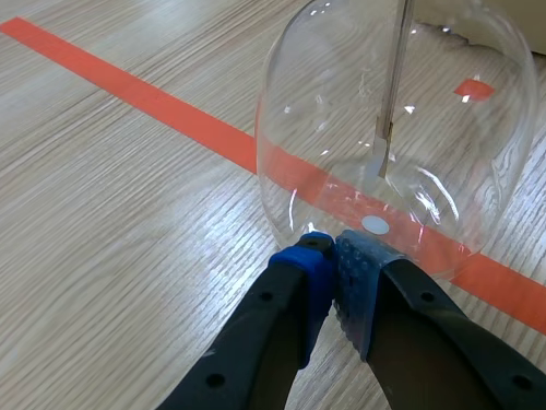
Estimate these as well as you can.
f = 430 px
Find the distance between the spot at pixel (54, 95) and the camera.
0.277m or so.
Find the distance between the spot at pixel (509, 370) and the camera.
0.076m or so.
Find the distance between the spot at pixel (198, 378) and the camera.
0.080m or so.
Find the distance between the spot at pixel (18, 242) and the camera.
0.203m or so.
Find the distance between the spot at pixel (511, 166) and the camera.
0.201m or so.
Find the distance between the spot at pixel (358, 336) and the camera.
0.133m or so.
